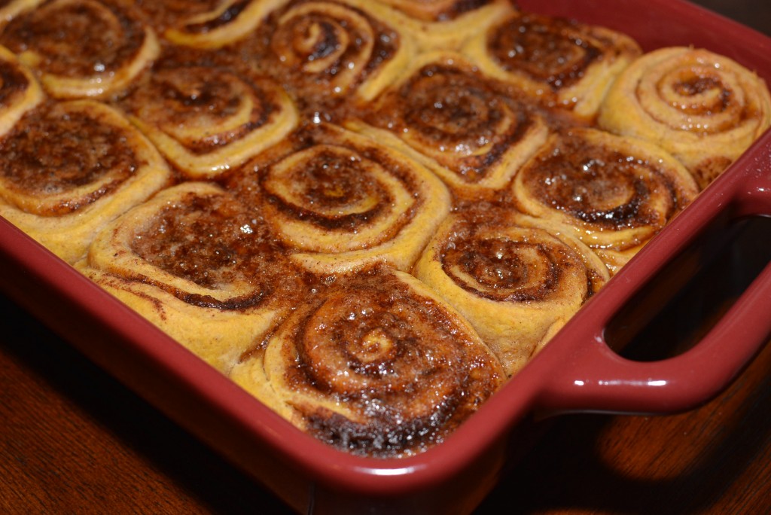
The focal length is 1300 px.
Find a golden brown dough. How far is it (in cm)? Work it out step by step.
Pixel: (373, 367)
Opposite edges: (238, 364), (502, 369)
Apparent span = √((502 - 238)² + (369 - 364)²) = 264 px
Physical span ≈ 7.2 cm
Distance = focal length · physical span / apparent span = 1300 · 7.2 / 264 = 35.5 cm
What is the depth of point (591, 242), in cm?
40.5
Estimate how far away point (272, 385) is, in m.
0.353
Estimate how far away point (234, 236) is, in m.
0.399
